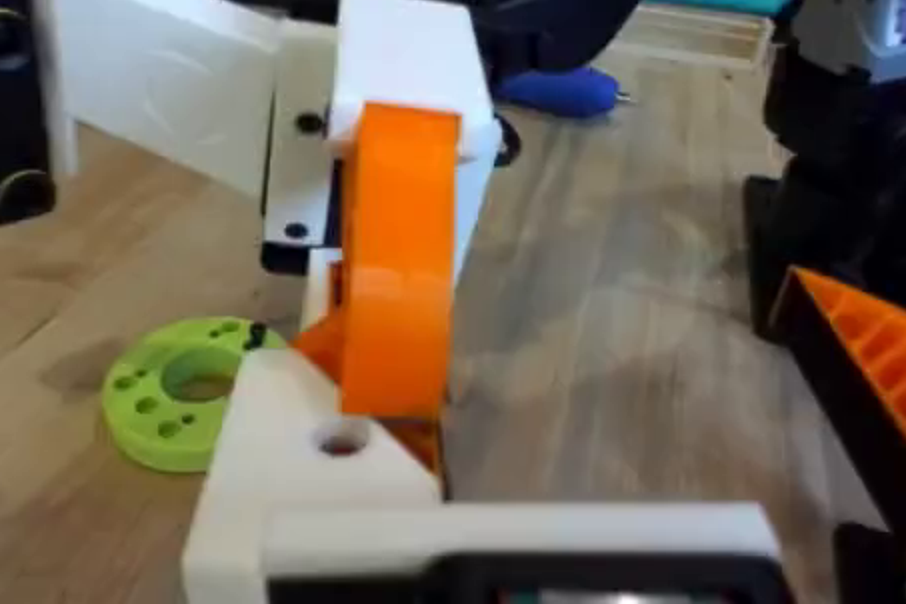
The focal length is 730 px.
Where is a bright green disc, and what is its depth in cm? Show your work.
Location: (169, 383)
Endpoints: (132, 458), (224, 318)
Size in the image = sqrt((224 - 132)**2 + (458 - 318)**2) = 168 px
Physical size ~ 8.3 cm
Depth = focal length * physical size / size in the image = 730 * 8.3 / 168 = 36.1 cm
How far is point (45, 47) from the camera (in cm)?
24.2
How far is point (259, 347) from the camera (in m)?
0.36
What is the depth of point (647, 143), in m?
0.64
